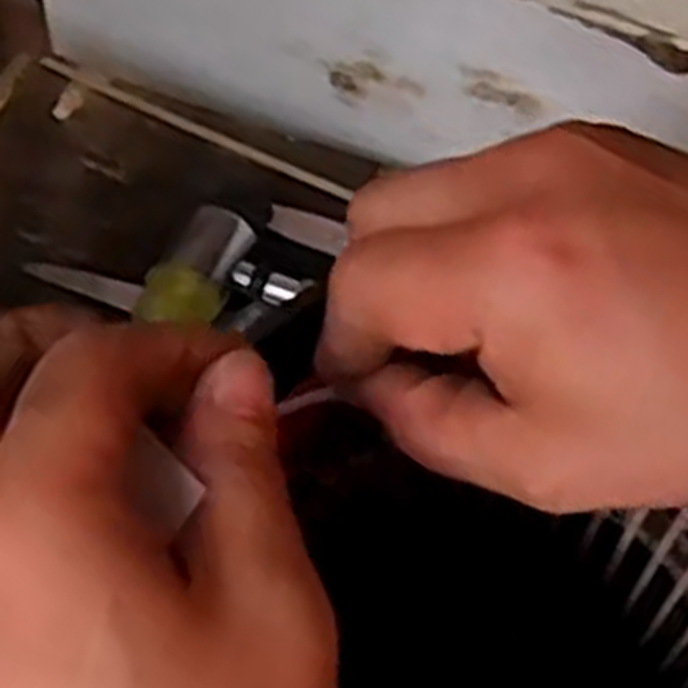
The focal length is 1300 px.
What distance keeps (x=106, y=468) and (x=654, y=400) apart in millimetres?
103

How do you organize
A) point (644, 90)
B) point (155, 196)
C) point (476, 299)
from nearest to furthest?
point (476, 299), point (644, 90), point (155, 196)

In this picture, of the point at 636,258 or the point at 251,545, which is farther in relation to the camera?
the point at 636,258

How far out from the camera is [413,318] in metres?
0.262

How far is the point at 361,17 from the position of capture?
1.837ft

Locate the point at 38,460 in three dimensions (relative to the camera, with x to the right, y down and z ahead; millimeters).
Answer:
(-50, 19, 215)

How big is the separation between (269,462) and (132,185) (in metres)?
0.356

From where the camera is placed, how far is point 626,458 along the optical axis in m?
0.260

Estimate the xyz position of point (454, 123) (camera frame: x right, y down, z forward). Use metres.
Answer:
(0.050, -0.100, 0.586)

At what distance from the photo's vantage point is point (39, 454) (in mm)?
217

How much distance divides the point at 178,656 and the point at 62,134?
1.401 ft

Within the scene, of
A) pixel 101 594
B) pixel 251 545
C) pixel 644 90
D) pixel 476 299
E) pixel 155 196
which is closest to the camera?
pixel 101 594

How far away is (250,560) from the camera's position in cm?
22.2

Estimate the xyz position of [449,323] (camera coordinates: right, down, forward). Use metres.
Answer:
(0.021, -0.004, 0.257)

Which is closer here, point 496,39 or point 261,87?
point 496,39

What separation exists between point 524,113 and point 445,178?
0.988 ft

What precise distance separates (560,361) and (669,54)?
0.973ft

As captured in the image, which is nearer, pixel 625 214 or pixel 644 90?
pixel 625 214

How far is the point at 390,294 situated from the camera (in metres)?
0.264

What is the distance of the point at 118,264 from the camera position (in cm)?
56.5

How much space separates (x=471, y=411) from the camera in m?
0.278

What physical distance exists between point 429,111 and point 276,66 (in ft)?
0.255

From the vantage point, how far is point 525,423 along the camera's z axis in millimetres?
265
